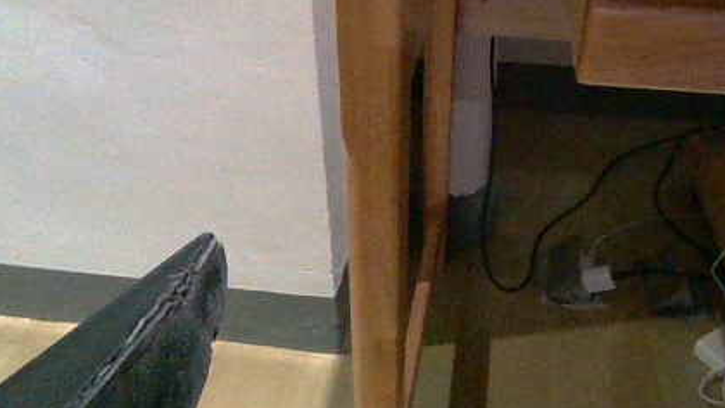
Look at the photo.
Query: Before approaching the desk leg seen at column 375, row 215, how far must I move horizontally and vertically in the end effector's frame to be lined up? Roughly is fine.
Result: It's 5 cm to the left and 21 cm down in the gripper's frame.
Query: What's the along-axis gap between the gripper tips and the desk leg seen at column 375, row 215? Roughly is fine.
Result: Looks like 28 cm.
